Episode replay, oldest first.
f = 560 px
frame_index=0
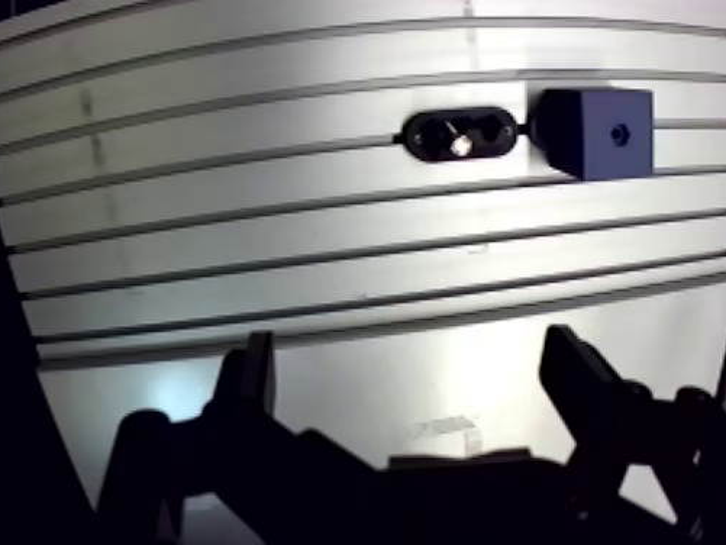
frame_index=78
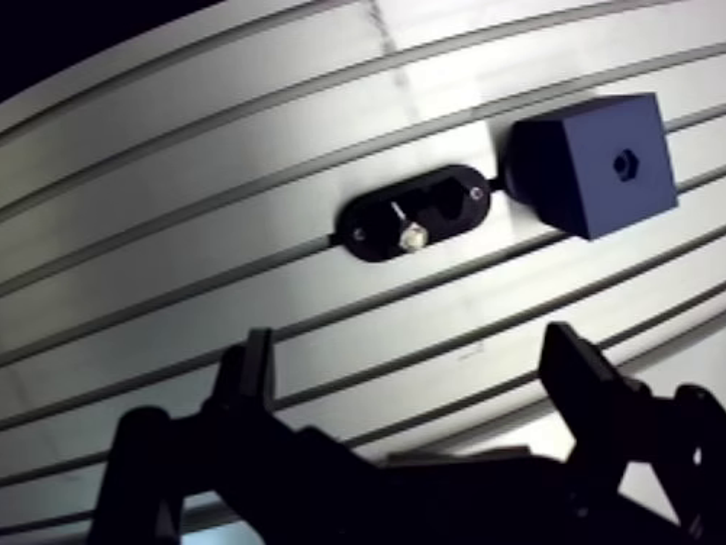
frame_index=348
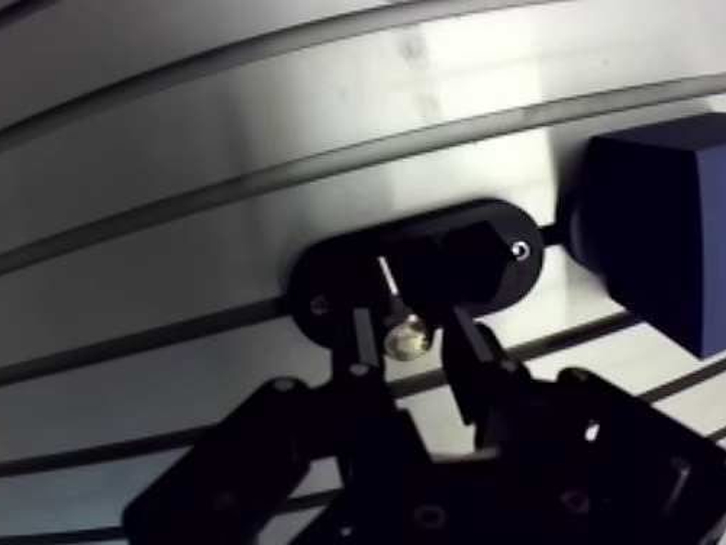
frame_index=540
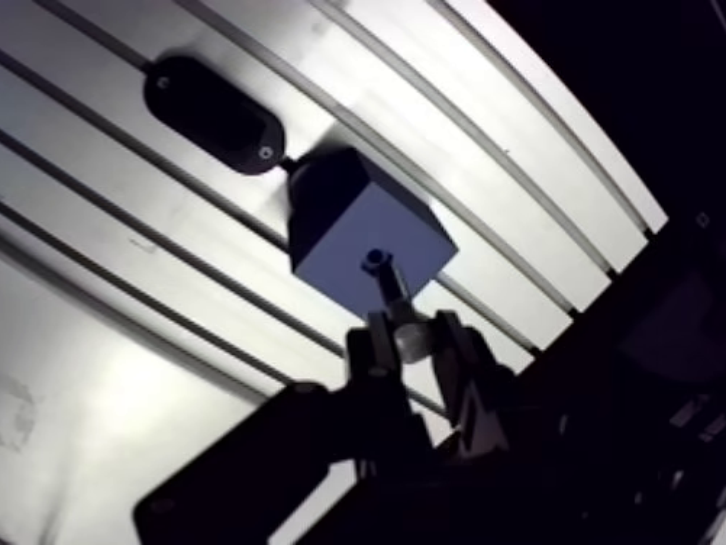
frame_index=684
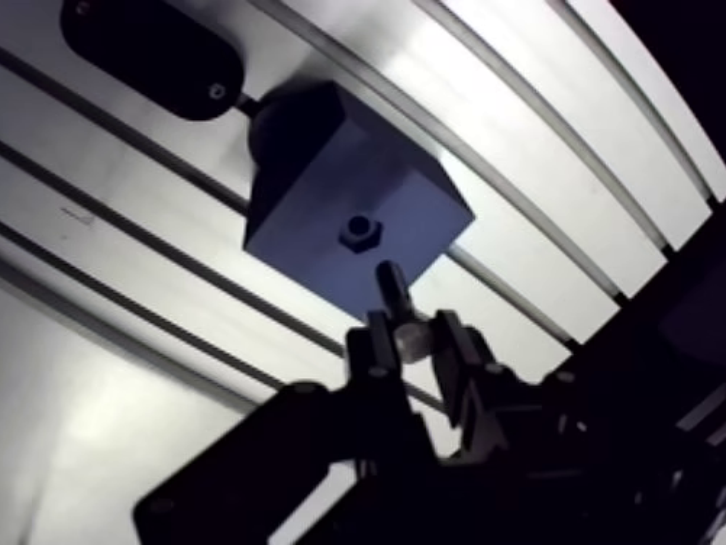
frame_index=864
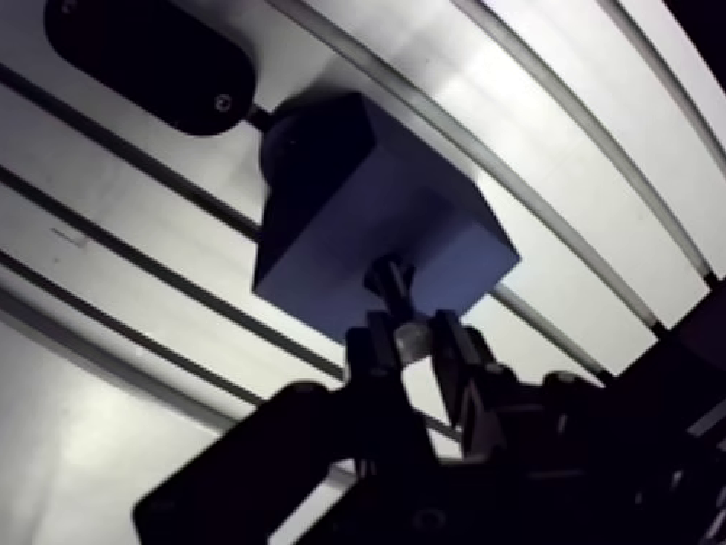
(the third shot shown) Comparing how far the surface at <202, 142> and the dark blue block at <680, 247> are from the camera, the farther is the surface at <202, 142>.
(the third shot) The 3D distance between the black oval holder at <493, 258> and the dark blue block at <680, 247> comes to 74 mm.
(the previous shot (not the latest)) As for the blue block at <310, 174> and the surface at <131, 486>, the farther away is the surface at <131, 486>.
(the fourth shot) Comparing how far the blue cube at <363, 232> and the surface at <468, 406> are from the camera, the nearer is the surface at <468, 406>.
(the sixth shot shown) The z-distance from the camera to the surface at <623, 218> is 286 mm.
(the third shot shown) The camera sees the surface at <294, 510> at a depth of 252 mm.
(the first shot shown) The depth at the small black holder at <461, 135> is 448 mm.
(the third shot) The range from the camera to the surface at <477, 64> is 202 mm.
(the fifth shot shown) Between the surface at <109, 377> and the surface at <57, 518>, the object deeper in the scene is the surface at <57, 518>.
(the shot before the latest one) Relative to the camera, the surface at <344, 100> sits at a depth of 239 mm.
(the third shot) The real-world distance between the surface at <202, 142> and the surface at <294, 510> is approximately 176 mm.
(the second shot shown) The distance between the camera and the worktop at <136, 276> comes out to 353 mm.
